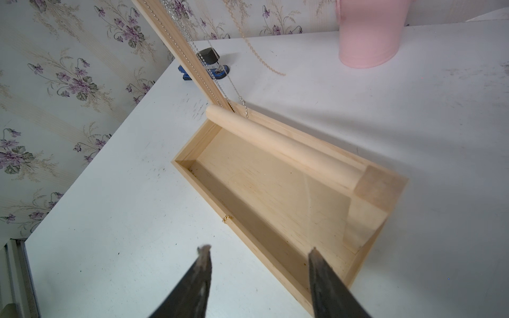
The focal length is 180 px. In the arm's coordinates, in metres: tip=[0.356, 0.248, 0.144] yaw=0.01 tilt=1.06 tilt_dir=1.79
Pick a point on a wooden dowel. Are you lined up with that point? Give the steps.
Wooden dowel: at (338, 175)
Where the gripper would land, going straight down: (299, 269)
Error right in the picture ≈ 0.047 m
Error up in the picture ≈ 0.035 m
Picture right, in the arm's axes = (cos(yaw), sin(yaw)) = (cos(0.01), sin(0.01)) = (1.000, 0.010)
Picture up, in the arm's axes = (-sin(yaw), cos(yaw)) = (-0.010, 1.000)
Move = error right · picture right + error up · picture up = 0.047 · (1.000, 0.010) + 0.035 · (-0.010, 1.000) = (0.047, 0.035) m
New position = tip + move = (0.356, 0.248) + (0.047, 0.035) = (0.403, 0.283) m
Distance to move = √(0.047² + 0.035²) = 0.059 m
Lined up (within 0.02 m)? 0.059 ≥ 0.02, so no
